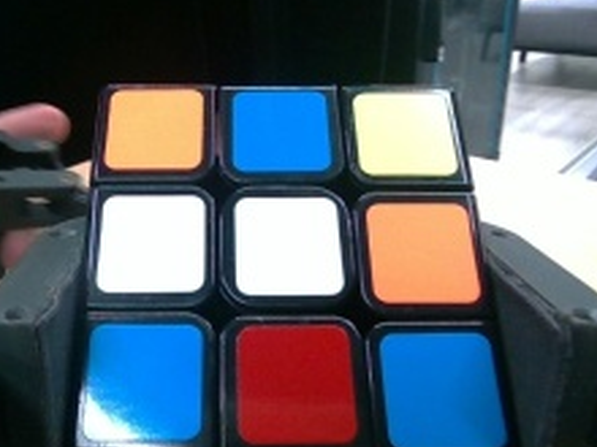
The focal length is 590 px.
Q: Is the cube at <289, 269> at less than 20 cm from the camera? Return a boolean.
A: True
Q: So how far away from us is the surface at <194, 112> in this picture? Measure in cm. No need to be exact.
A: 9 cm.
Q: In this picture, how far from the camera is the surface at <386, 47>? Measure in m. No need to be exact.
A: 1.47 m.
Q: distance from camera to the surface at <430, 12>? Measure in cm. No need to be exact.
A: 147 cm.
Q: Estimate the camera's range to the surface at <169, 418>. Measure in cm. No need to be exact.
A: 7 cm.
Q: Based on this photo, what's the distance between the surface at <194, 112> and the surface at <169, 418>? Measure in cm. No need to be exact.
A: 5 cm.
